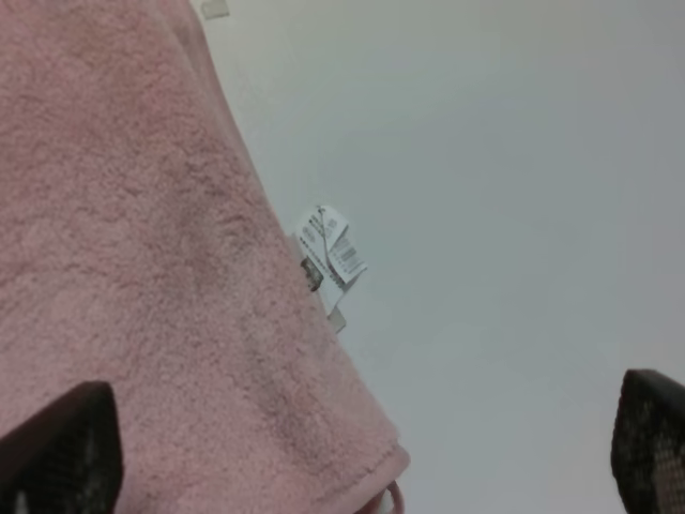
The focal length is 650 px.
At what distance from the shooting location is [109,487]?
0.11m

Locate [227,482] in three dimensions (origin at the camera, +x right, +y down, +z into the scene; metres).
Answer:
(-0.033, 0.063, 0.184)

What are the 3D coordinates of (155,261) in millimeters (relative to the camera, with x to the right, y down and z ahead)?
(-54, 1, 186)

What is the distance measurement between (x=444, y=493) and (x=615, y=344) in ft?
0.33

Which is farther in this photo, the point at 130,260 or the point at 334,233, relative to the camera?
the point at 334,233

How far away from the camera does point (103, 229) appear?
0.18 m

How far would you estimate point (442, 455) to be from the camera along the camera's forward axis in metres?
0.23

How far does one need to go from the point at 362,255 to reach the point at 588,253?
0.10 metres

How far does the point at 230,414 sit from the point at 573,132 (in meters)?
0.19

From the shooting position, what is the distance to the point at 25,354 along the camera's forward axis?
0.561 feet

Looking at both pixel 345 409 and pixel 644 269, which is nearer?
pixel 345 409

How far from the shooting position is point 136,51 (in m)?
0.19

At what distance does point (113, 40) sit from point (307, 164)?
0.244 feet

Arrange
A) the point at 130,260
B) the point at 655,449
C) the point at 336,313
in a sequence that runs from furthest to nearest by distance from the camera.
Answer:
the point at 336,313
the point at 130,260
the point at 655,449

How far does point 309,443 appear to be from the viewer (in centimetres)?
19.3

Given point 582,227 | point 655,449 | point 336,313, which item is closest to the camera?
point 655,449

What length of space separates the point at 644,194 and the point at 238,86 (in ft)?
0.61

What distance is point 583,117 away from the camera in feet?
0.95

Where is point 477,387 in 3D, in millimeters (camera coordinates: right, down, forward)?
(49, 48, 240)

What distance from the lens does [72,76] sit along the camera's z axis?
18.5 centimetres

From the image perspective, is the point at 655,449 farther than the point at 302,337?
No

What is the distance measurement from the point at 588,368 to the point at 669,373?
4.6 centimetres

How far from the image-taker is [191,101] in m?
0.20
